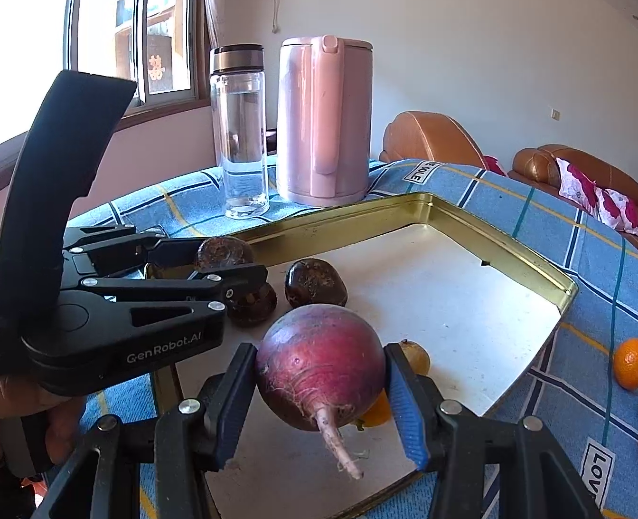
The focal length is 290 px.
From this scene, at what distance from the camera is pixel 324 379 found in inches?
3.50

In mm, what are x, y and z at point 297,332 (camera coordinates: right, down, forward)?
(-8, 26, 101)

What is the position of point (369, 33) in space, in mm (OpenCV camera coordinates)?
(392, -1788, 1761)

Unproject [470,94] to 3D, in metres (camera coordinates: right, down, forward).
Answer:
(1.242, -1.377, 1.887)

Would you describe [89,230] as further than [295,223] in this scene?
No

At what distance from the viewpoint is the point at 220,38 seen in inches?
63.10

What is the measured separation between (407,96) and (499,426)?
247.4 centimetres

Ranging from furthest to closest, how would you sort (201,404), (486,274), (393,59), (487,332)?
(393,59)
(486,274)
(487,332)
(201,404)

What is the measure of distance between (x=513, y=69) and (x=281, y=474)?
285.4cm

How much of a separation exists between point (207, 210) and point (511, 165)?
2.70m

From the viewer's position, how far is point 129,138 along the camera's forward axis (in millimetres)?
1141

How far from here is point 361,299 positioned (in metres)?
0.22

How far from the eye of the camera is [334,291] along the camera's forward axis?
7.89 inches

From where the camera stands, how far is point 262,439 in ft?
0.42

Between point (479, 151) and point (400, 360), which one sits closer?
point (400, 360)

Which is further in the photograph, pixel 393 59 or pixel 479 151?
pixel 393 59

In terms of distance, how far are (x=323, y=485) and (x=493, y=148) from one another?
2.72 metres

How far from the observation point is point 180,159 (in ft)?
5.12

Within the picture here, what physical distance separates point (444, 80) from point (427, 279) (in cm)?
238.4

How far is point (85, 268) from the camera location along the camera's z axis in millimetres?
101

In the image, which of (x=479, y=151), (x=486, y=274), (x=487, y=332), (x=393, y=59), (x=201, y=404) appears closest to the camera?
(x=201, y=404)

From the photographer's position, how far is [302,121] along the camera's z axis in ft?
1.09

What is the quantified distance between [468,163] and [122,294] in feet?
4.11
